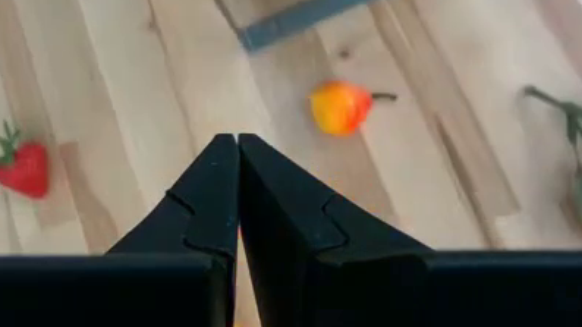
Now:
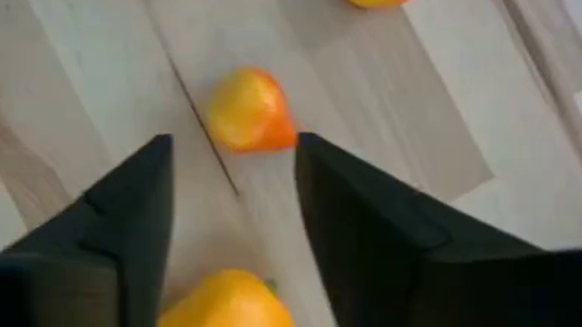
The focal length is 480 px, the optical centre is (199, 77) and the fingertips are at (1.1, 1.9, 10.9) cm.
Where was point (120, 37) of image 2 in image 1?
[163, 130]
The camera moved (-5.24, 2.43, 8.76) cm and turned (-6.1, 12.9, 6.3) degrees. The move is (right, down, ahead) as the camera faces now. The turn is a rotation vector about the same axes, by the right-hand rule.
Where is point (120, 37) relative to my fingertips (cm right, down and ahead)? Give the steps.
In image 1: (163, 130)
Lens distortion: small
With the camera's turn undone = (163, 130) rotated by (6.1, -12.9, -6.3) degrees = (55, 90)
Shift in x = 55 - 120 = -65 px
Pixels from centre = 55 - 199 = -144 px
Depth = (focal length × move right - pixels from centre × move ahead) / shift = (480 × (-5.24) - (-144) × 8.76) / (-65) = (-2515.2 - (-1261.44)) / (-65) = -1253.76 / (-65) = 19.3 cm
Right of the camera = (x - centre x) × depth / focal length = (120 - 199) × 19.3 / 480 = -3.2 cm
Down from the camera = (y - centre y) × depth / focal length = (37 - 77) × 19.3 / 480 = -1.6 cm
Offset = (right, down, depth) - fingertips = (-3.2, -1.6, 19.3) - (1.1, 1.9, 10.9) = (-4.3, -3.5, 8.4) cm
Between the fingers? no
